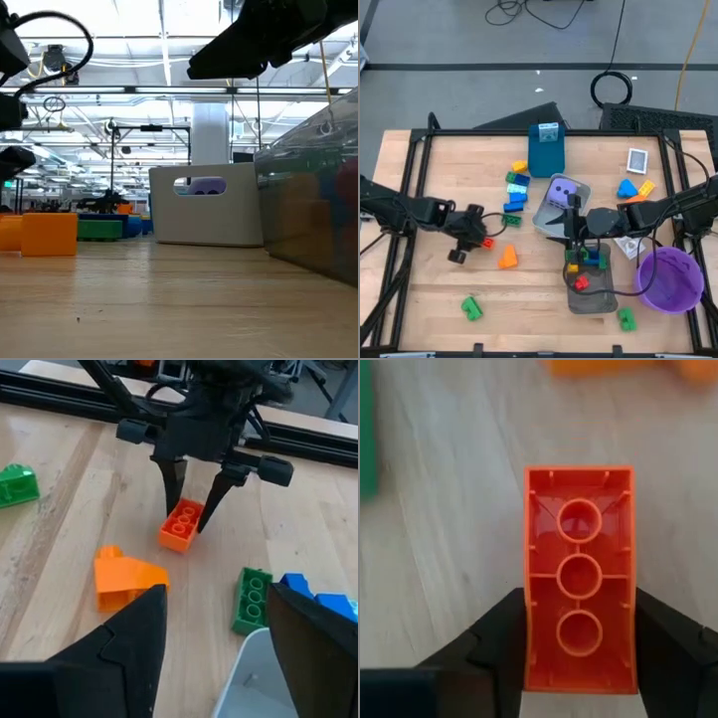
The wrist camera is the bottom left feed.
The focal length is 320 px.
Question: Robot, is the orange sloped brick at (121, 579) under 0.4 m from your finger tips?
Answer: yes

